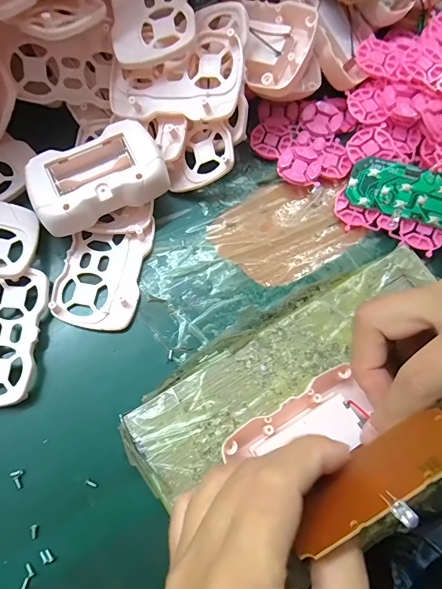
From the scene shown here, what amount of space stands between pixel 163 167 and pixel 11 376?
0.159 meters

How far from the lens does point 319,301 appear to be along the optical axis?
0.227 meters

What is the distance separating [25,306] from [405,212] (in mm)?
259

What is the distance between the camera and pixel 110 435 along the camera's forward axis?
21.9 centimetres

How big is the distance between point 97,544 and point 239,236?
0.683 ft

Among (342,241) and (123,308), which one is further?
(342,241)

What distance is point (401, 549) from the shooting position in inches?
11.07

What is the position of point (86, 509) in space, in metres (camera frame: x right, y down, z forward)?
(-0.076, 0.122, 0.203)

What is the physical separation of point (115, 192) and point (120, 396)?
0.416ft

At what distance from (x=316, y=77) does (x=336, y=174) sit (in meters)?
0.078

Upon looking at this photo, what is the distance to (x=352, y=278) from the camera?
234 millimetres

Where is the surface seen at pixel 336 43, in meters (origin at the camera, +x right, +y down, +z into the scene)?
(0.083, -0.180, 0.282)

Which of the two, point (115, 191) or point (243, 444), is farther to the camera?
point (115, 191)

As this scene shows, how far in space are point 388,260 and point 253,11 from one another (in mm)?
189

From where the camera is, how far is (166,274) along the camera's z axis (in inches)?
9.94

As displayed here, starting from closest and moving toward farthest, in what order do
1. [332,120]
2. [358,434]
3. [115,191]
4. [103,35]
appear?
[358,434]
[115,191]
[103,35]
[332,120]

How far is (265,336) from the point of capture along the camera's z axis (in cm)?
21.8

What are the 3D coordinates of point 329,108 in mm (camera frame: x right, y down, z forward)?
(82, -141, 295)

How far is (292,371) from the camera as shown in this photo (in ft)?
0.695

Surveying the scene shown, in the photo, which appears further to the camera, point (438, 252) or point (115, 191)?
point (438, 252)

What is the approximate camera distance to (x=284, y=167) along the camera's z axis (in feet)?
0.904

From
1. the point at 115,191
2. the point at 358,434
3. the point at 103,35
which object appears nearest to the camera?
the point at 358,434

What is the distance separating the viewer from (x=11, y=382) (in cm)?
21.6
